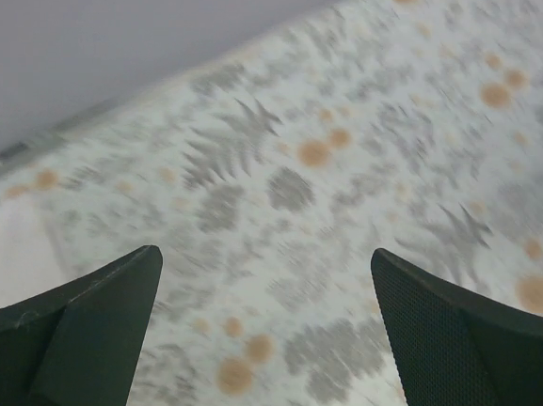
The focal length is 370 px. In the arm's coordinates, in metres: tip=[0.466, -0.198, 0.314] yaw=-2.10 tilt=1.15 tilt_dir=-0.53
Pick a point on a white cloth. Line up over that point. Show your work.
White cloth: pixel (17, 266)
Going straight down, the gripper lands at: (265, 294)
Offset right in the picture ≈ -0.314 m
Offset up in the picture ≈ 0.031 m
Picture right, in the arm's axes = (cos(yaw), sin(yaw)) = (cos(-2.10), sin(-2.10)) = (-0.505, -0.863)
Picture up, in the arm's axes = (-sin(yaw), cos(yaw)) = (0.863, -0.505)
Move = offset right · picture right + offset up · picture up = -0.314 · (-0.505, -0.863) + 0.031 · (0.863, -0.505) = (0.185, 0.255) m
Goal = tip + move = (0.466, -0.198) + (0.185, 0.255) = (0.651, 0.057) m
Distance to move = √(0.185² + 0.255²) = 0.315 m
Lined up before the move (within 0.02 m)? 0.315 ≥ 0.02, so no
